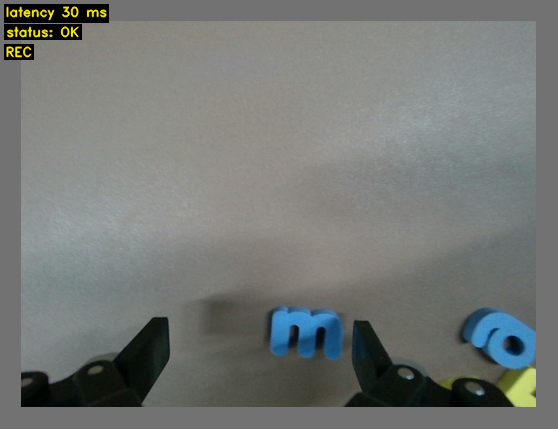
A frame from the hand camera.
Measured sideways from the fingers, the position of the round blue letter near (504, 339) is 123 mm to the right.
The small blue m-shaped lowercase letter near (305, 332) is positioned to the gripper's right.
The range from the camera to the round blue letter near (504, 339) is 157 mm.
